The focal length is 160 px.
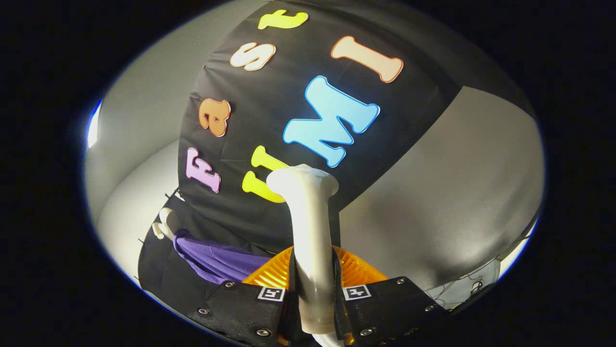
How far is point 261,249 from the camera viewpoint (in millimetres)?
1013

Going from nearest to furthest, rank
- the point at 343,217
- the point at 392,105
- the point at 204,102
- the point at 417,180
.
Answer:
the point at 417,180
the point at 343,217
the point at 392,105
the point at 204,102

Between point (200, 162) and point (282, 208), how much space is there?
0.625 metres

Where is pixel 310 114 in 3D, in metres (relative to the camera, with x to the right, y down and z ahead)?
(-0.008, -0.302, 0.593)

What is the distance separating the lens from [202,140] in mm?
739

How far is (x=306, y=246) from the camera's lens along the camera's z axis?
11.1 cm

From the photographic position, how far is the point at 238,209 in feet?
3.080

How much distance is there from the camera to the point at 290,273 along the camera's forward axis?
0.090m

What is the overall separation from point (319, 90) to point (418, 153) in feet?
1.520

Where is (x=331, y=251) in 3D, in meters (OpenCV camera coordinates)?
(0.015, 0.066, 0.114)

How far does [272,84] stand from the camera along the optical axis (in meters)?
0.537

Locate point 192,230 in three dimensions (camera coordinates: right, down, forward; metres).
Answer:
(-0.974, 0.472, 0.942)

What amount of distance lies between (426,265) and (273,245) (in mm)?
1028

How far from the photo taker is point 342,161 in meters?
0.680

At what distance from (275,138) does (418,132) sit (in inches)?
25.00

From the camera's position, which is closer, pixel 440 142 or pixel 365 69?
pixel 440 142

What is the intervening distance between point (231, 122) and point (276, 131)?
259 mm

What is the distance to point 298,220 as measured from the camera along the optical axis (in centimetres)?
12.6

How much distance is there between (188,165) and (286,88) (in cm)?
85.6

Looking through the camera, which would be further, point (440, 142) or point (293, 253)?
point (440, 142)

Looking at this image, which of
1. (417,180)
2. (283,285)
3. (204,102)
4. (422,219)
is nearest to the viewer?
(283,285)

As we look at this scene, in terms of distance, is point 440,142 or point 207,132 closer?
point 440,142

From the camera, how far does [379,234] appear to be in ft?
0.913
